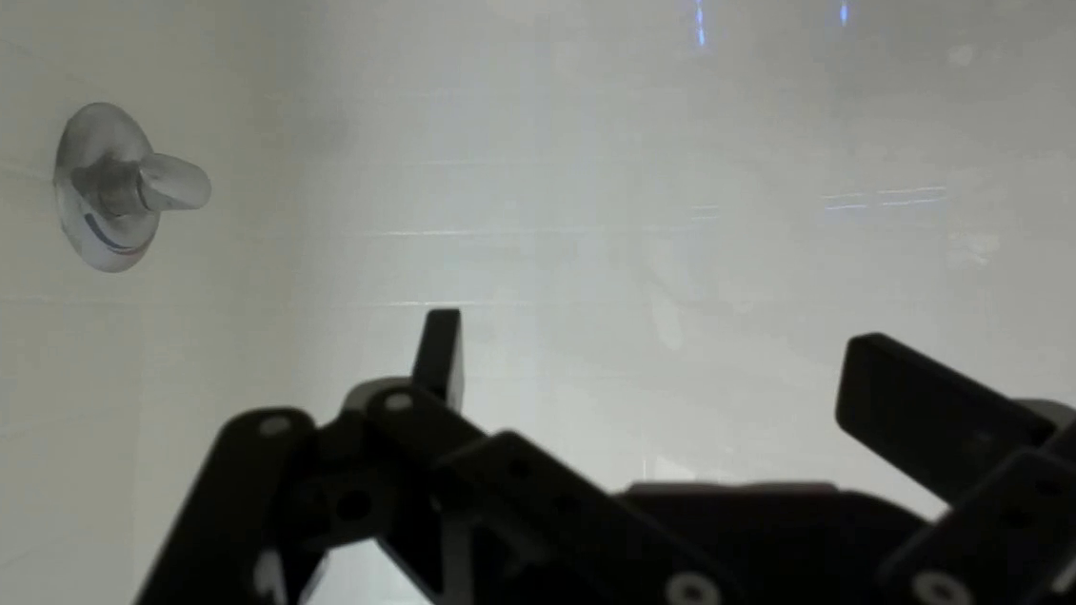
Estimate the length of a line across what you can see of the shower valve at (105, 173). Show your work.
Actual span ≈ 15.3 cm
Opposite edges: (65, 126), (156, 231)
Apparent span = sqrt((156 - 65)^2 + (231 - 126)^2) = 139 px
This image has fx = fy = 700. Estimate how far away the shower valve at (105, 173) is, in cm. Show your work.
Distance from the camera = focal length * actual span / apparent span = 700 * 15.3 / 139 = 77.1 cm
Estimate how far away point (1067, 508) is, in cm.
8.8
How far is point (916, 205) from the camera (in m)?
0.976
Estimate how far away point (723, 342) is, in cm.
101.0
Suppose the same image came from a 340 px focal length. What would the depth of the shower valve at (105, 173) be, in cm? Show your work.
Distance from the camera = focal length * actual span / apparent span = 340 * 15.3 / 139 = 37.4 cm
